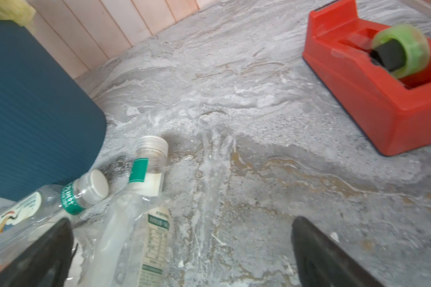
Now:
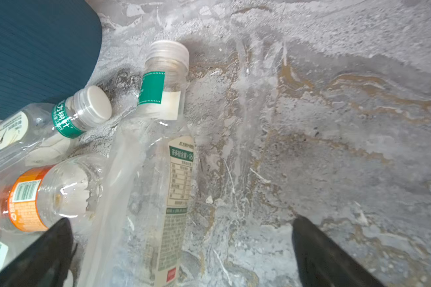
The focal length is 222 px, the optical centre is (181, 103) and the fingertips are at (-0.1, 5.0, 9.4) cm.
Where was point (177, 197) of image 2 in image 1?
[152, 256]
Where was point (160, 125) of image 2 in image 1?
[145, 201]
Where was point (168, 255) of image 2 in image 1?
out of view
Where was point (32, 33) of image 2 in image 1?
[55, 131]
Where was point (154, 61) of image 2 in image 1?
[142, 151]
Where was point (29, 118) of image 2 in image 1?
[42, 197]
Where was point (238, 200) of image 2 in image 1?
[202, 262]
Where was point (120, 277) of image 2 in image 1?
out of view
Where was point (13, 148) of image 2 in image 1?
[25, 224]
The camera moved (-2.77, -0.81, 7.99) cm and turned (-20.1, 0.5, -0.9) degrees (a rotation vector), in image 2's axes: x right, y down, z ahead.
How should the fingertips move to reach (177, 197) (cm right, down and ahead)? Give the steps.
Match in image 1: (152, 256)
Lens distortion: small, but non-square pixels can throw off triangulation
Depth by eye ≈ 16.1 cm
Right of the camera ≈ -0.3 cm
Down from the camera ≈ 6.4 cm
From the fingertips = (right, down, depth) - fingertips = (-0.3, 6.4, 16.1) - (-0.1, 5.0, 9.4) = (-0.2, 1.4, 6.7) cm
Would closing now pinch that exact spot? no
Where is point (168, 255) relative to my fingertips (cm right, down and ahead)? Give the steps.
Match in image 1: out of view, so can't triangulate
Depth by eye ≈ 15.3 cm
Right of the camera ≈ -0.9 cm
Down from the camera ≈ 9.8 cm
From the fingertips = (right, down, depth) - fingertips = (-0.9, 9.8, 15.3) - (-0.1, 5.0, 9.4) = (-0.8, 4.8, 5.9) cm
Would closing now pinch that exact spot? no
